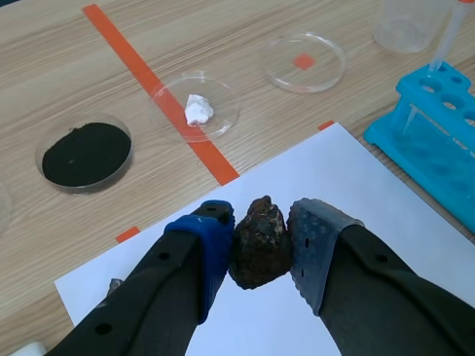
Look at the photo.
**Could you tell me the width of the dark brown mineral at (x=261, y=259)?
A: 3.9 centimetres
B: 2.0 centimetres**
B

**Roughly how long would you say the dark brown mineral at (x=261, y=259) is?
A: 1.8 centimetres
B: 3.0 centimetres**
B

